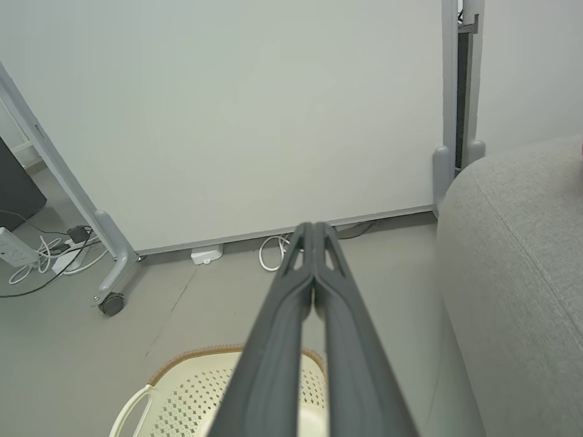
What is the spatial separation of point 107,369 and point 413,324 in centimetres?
70.8

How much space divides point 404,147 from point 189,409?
68.4 cm

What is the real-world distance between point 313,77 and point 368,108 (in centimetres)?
13.8

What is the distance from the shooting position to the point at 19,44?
25.95 inches

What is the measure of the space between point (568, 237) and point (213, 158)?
0.705m

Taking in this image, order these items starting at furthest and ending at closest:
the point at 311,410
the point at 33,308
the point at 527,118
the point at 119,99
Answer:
the point at 33,308
the point at 119,99
the point at 527,118
the point at 311,410

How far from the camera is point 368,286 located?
70.4 centimetres

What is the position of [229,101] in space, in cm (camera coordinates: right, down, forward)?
(-13.9, -26.3, 67.4)

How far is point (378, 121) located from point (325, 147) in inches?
5.33

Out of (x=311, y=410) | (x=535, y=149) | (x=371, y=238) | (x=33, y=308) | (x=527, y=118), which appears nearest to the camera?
(x=535, y=149)

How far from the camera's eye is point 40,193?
6.475 feet

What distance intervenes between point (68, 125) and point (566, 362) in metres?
0.994

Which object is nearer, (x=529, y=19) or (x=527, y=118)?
(x=529, y=19)

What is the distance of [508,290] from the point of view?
0.842ft

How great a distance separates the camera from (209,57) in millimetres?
628

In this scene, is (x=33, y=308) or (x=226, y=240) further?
(x=33, y=308)

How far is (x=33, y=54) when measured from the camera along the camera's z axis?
0.669m

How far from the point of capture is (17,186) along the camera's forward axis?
1827mm

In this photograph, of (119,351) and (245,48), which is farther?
(119,351)

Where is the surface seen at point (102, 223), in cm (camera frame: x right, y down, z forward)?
(-55.5, 1.4, 91.2)

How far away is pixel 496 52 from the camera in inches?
21.47

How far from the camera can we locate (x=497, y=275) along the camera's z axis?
277 millimetres

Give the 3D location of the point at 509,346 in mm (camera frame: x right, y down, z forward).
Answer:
(194, 114, 244)
